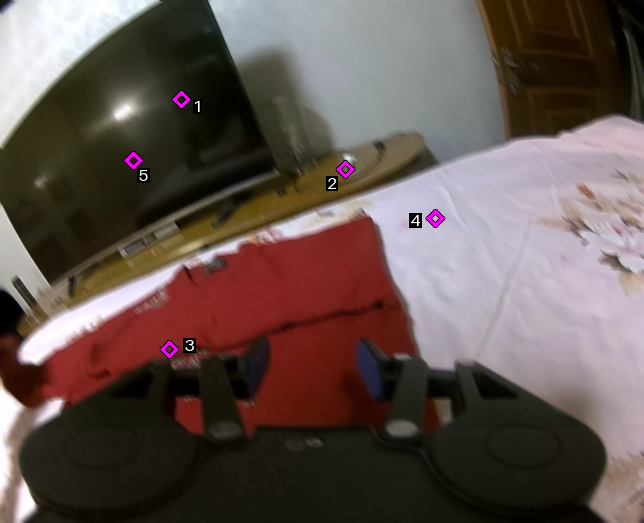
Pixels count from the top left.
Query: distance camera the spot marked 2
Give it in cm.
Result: Roughly 86.7 cm from the viewpoint.
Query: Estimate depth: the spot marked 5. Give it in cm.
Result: 76.7 cm from the camera.
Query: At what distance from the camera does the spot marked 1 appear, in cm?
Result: The spot marked 1 sits about 69.0 cm away.
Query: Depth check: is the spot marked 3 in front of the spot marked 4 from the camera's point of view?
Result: Yes.
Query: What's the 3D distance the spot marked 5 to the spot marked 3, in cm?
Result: That's roughly 77.0 cm.
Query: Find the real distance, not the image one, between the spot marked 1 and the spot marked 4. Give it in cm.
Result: Best guess: 77.6 cm.
